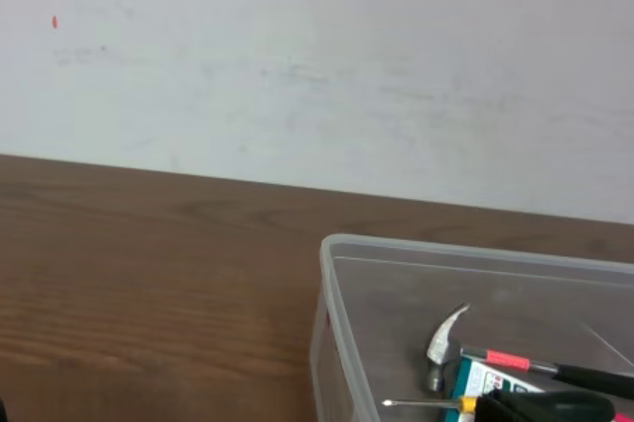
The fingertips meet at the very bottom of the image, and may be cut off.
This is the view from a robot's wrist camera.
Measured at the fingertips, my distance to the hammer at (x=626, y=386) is 373 millimeters.
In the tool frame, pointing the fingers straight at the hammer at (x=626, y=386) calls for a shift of 276 millimeters right and 166 millimeters down.
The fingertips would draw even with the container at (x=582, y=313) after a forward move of 237 millimeters.
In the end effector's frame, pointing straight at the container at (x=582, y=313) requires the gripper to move down.
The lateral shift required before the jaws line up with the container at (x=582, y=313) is 263 millimeters right.
